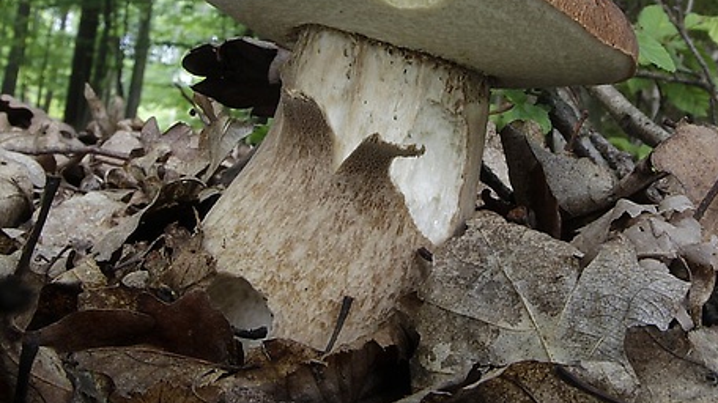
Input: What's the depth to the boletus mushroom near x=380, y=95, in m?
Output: 0.318m.
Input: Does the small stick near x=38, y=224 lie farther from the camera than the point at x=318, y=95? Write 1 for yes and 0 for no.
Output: 0
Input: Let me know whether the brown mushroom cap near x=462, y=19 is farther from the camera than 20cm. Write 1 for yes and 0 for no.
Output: 1
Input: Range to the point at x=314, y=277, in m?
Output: 0.306m.
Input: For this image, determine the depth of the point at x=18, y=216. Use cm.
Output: 35.7cm.
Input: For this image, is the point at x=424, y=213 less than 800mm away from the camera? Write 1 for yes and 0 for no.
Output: 1
